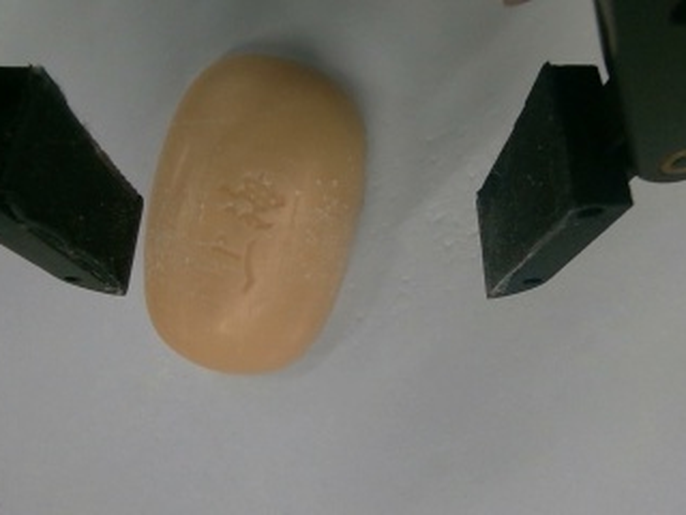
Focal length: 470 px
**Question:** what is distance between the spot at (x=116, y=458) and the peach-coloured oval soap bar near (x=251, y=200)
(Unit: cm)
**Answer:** 11.4 cm

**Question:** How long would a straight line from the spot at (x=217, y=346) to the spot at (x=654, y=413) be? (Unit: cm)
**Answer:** 15.0 cm

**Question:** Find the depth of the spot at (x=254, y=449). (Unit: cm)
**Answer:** 16.6 cm

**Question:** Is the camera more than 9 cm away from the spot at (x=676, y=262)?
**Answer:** Yes

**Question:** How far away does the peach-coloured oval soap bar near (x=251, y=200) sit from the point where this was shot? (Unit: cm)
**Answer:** 12.3 cm

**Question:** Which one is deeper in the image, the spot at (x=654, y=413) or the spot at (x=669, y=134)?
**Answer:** The spot at (x=654, y=413)

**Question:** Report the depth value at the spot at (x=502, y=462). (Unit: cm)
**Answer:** 16.6 cm

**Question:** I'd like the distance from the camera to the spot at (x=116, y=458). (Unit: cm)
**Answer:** 16.7 cm

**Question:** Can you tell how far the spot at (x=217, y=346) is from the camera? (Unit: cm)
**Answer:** 13.3 cm

